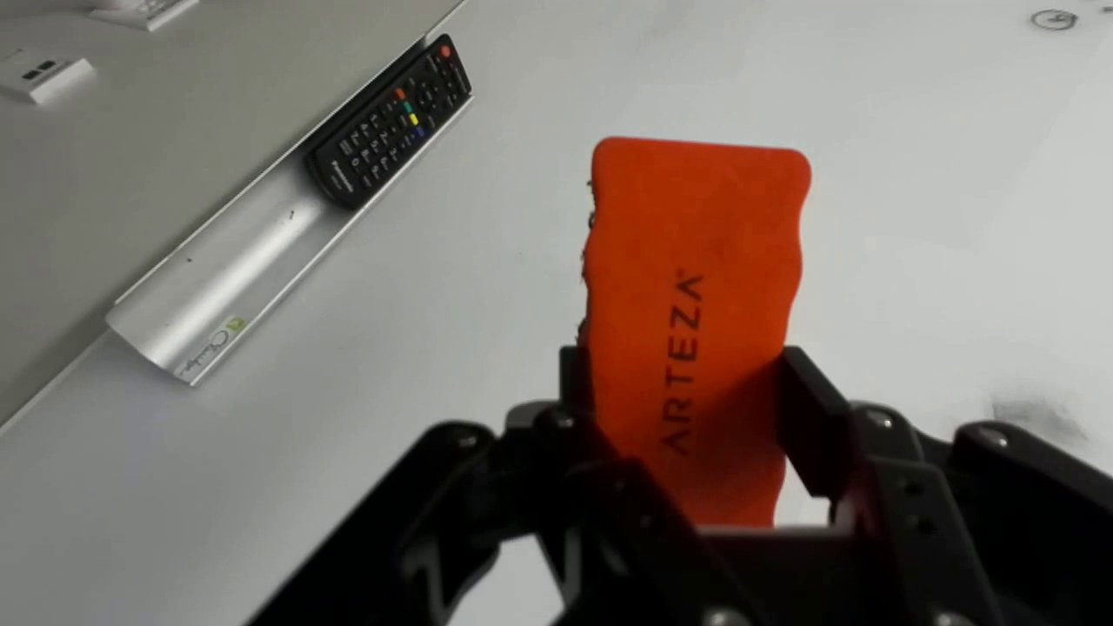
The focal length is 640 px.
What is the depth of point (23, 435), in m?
0.379
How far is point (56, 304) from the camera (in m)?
0.411
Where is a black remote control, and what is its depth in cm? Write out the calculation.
Location: (380, 133)
Endpoints: (367, 93), (418, 148)
Size in the image = √((418 − 367)² + (148 − 93)²) = 75 px
Physical size ≈ 5.6 cm
Distance = focal length × physical size ÷ size in the image = 640 × 5.6 ÷ 75 = 47.8 cm
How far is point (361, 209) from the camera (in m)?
0.470
